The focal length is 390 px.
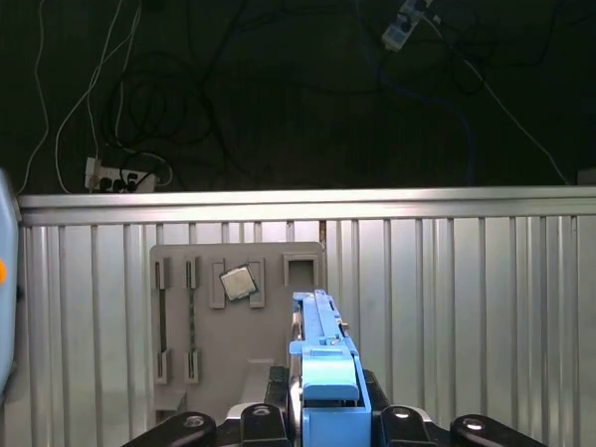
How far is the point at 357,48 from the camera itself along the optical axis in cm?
132.0

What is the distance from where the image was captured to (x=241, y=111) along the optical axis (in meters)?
1.307

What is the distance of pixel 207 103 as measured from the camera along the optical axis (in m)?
1.304

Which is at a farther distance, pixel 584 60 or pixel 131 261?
pixel 584 60

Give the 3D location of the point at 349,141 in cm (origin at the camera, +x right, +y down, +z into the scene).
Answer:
(17.3, -27.3, 132.4)

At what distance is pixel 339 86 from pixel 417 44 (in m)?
0.300

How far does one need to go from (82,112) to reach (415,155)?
1.124 metres

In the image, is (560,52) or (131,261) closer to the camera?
(131,261)

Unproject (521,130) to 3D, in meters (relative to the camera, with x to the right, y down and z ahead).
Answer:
(0.769, -0.318, 1.352)

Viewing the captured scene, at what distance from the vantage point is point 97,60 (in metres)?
1.301

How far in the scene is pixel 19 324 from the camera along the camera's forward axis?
0.470 m

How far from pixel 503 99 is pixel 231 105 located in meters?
0.927

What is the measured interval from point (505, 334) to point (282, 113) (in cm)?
101.2

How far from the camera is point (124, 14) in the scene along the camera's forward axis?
1.301m

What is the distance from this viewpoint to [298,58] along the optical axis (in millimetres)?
1312

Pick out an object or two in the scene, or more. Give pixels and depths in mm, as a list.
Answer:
- grey holder tray (190, 335): 455 mm
- disk (319, 349): 140 mm

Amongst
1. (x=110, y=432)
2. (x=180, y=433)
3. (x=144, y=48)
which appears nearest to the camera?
(x=180, y=433)

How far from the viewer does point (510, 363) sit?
49.3cm
